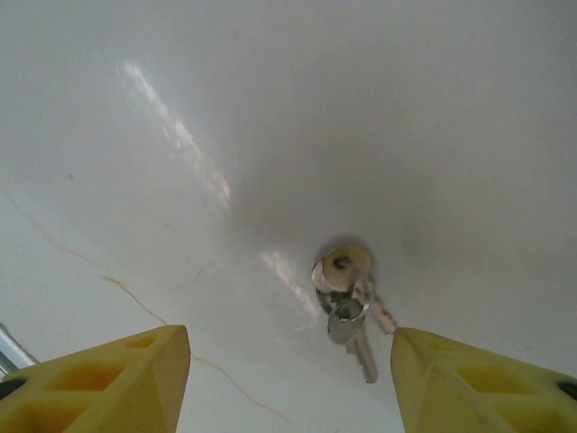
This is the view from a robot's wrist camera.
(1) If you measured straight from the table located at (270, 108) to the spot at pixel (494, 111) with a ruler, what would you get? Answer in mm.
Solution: 64 mm
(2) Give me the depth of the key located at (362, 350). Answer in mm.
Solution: 132 mm
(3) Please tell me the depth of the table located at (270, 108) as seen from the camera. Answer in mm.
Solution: 108 mm
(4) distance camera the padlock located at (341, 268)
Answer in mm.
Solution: 119 mm
